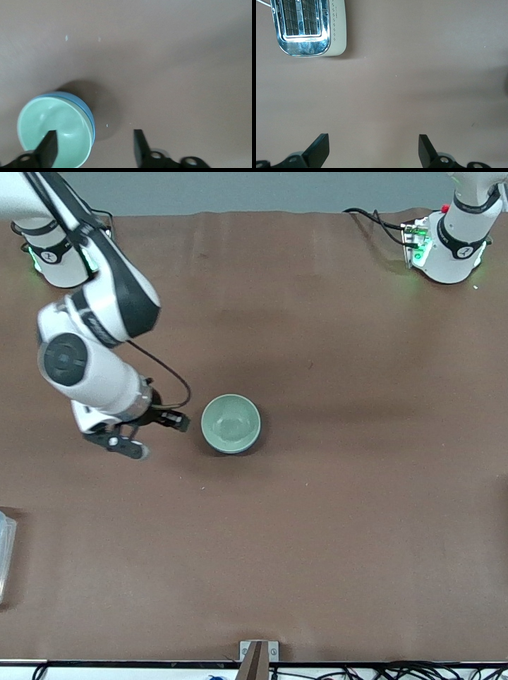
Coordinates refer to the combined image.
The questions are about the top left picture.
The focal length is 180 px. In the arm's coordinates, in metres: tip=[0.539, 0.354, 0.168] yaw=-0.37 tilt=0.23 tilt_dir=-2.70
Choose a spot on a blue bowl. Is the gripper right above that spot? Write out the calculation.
Blue bowl: pixel (84, 106)
Going straight down, the gripper lands at: (115, 78)
Offset right in the image ≈ -0.047 m
Offset up in the image ≈ -0.036 m
Image right, in the arm's axes = (cos(yaw), sin(yaw)) = (cos(-0.37), sin(-0.37)) = (0.932, -0.362)
Image up, in the arm's axes = (-sin(yaw), cos(yaw)) = (0.362, 0.932)
Move = offset right × image right + offset up × image up = -0.047 × (0.932, -0.362) + (-0.036) × (0.362, 0.932) = (-0.057, -0.017) m
New position = tip + move = (0.539, 0.354) + (-0.057, -0.017) = (0.482, 0.337) m
Length of the move = √((-0.057)² + (-0.017)²) = 0.059 m
Lined up (within 0.02 m)? 0.059 ≥ 0.02, so no
